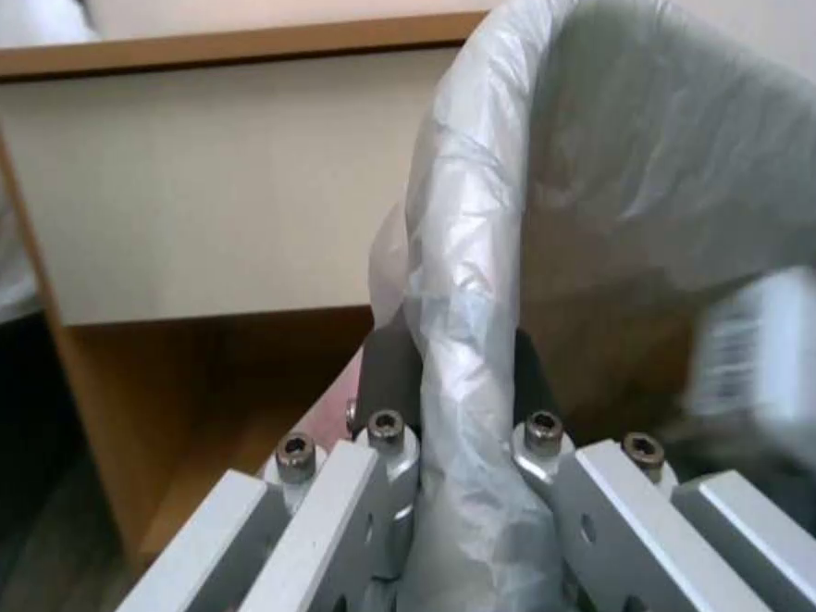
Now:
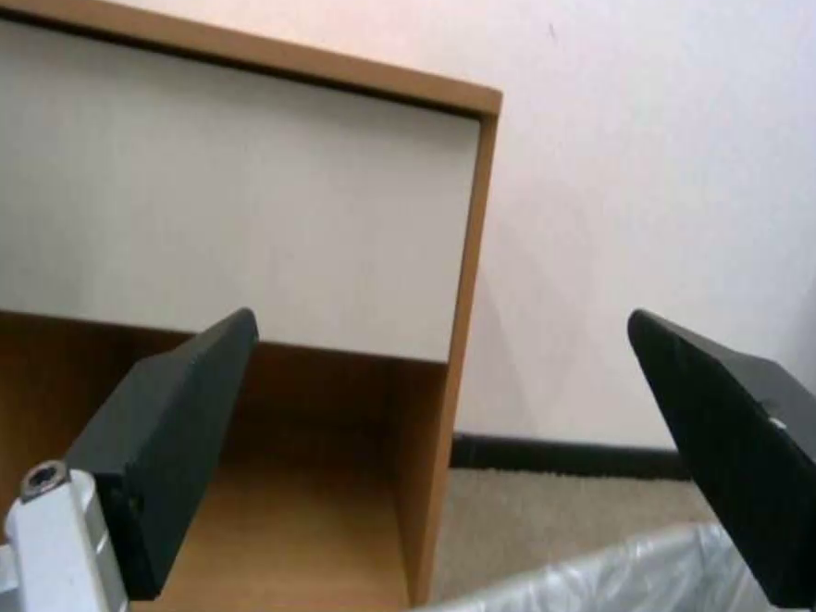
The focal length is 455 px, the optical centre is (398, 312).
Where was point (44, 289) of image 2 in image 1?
[134, 292]
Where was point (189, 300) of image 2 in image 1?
[246, 278]
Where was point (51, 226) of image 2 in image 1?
[129, 241]
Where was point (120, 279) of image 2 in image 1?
[189, 272]
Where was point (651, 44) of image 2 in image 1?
out of view
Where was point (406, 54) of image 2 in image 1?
out of view
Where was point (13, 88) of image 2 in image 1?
[80, 136]
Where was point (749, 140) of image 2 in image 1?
out of view
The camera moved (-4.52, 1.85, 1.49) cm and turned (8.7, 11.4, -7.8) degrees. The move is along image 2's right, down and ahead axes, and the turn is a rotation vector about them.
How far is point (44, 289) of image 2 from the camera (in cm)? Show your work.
Same point in image 1: (134, 292)
Lens distortion: small
Corrected for the turn = (134, 292) rotated by (-8.7, -11.4, 7.8) degrees = (-3, 315)
Shift in x = -3 − 44 = -47 px
Pixels from centre = -3 − 398 = -401 px
Depth = (focal length × move right − pixels from centre × move ahead) ÷ shift = (455 × (-4.52) − (-401) × 1.49) ÷ (-47) = (-2056.6 − (-597.49)) ÷ (-47) = -1459.11 ÷ (-47) = 31.0 cm
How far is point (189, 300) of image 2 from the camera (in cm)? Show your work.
Same point in image 1: (246, 278)
Lens distortion: small, but non-square pixels can throw off triangulation
Estimated depth ≈ 32.7 cm
